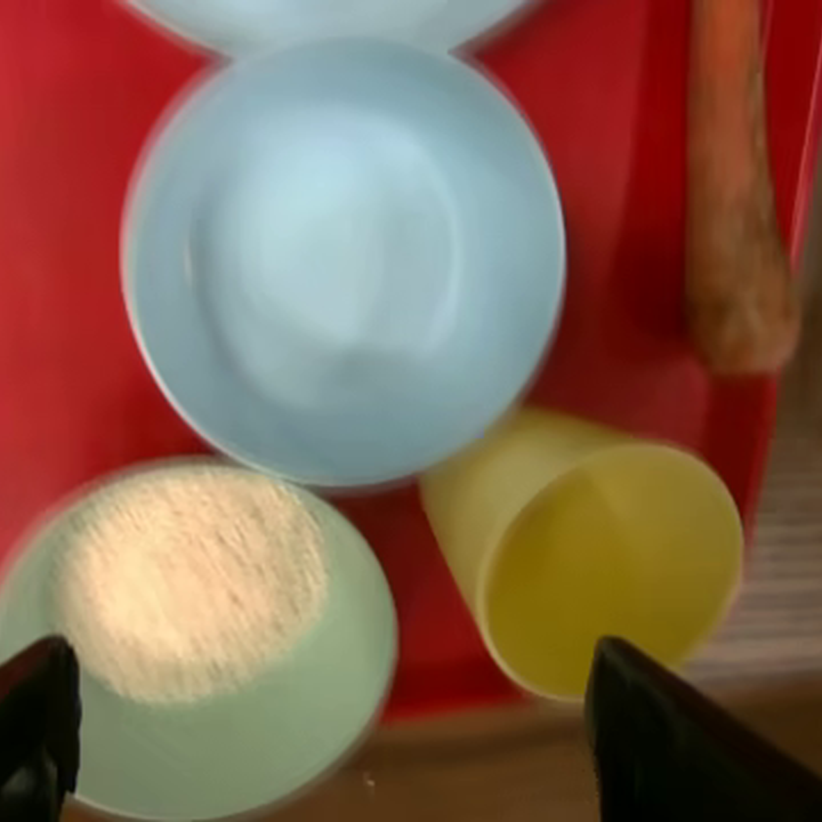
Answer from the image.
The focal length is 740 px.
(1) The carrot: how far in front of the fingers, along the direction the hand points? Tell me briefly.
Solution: Approximately 0.163 meters.
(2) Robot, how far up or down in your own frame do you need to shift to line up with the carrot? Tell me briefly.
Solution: About 0.007 meters up.
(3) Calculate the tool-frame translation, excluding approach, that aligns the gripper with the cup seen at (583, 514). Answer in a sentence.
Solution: The gripper should go 0.074 meters right and 0.052 meters down.
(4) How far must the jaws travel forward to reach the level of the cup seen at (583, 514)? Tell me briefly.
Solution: Around 0.115 meters to go.
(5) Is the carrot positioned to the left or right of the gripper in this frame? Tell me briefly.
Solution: Right!
